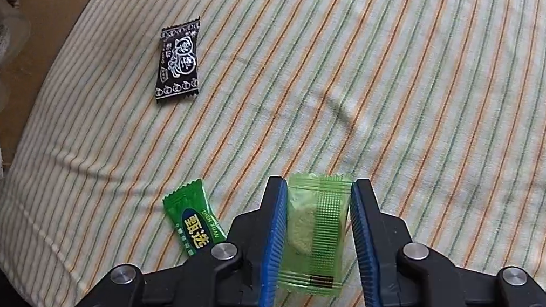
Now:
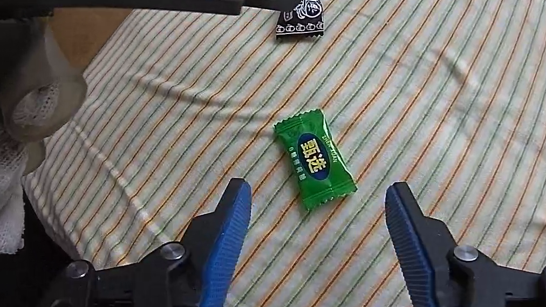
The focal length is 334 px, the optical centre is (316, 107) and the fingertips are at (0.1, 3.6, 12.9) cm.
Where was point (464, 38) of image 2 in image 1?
[353, 70]
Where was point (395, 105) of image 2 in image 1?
[274, 166]
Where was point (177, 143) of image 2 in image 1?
[92, 219]
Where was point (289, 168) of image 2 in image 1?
[180, 243]
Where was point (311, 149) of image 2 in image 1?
[193, 225]
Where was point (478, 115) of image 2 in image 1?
[371, 165]
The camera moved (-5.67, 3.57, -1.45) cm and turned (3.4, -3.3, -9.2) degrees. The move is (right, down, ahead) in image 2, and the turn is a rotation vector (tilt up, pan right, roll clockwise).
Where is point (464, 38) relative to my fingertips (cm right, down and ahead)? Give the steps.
Match in image 1: (353, 70)
Lens distortion: too large to triangulate
Depth by eye ≈ 17.9 cm
Right of the camera ≈ 8.7 cm
Down from the camera ≈ -4.0 cm
Offset = (right, down, depth) - fingertips = (8.7, -4.0, 17.9) - (0.1, 3.6, 12.9) = (8.6, -7.6, 5.0) cm
If I closed now, would that point be between the fingertips? no
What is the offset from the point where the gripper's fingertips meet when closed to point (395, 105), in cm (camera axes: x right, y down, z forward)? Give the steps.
Match in image 1: (274, 166)
Lens distortion: small
With the camera's turn undone = (274, 166) rotated by (-3.4, 3.3, 9.2) degrees = (282, 180)
Shift in x = 282 - 395 = -113 px
Pixels from centre = 282 - 316 = -34 px
Depth = (focal length · move right - pixels from centre · move ahead) / shift = (334 · (-5.67) - (-34) · (-1.45)) / (-113) = (-1893.78 - 49.3) / (-113) = -1943.08 / (-113) = 17.2 cm
Right of the camera = (x - centre x) · depth / focal length = (395 - 316) · 17.2 / 334 = 4.1 cm
Down from the camera = (y - centre y) · depth / focal length = (105 - 107) · 17.2 / 334 = -0.1 cm
Offset = (right, down, depth) - fingertips = (4.1, -0.1, 17.2) - (0.1, 3.6, 12.9) = (4.0, -3.7, 4.3) cm
If I closed now, would that point be between the fingertips? no
